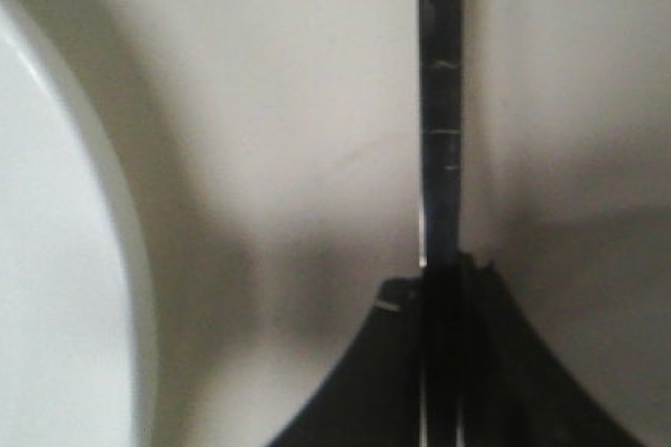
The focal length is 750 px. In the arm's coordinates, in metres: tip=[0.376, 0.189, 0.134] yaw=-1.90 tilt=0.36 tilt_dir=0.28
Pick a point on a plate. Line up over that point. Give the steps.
Plate: pixel (48, 344)
Going straight down, the gripper lands at: (463, 315)
Gap right in the image ≈ -0.078 m
Gap up in the image ≈ -0.008 m
Image right, in the arm's axes = (cos(yaw), sin(yaw)) = (cos(-1.90), sin(-1.90)) = (-0.323, -0.946)
Image up, in the arm's axes = (-sin(yaw), cos(yaw)) = (0.946, -0.323)
Move = gap right · image right + gap up · image up = -0.078 · (-0.323, -0.946) + (-0.008) · (0.946, -0.323) = (0.018, 0.076) m
Goal = tip + move = (0.376, 0.189) + (0.018, 0.076) = (0.394, 0.265) m
Length of the move = √(0.018² + 0.076²) = 0.078 m
Lined up before the move (within 0.02 m)? 0.078 ≥ 0.02, so no
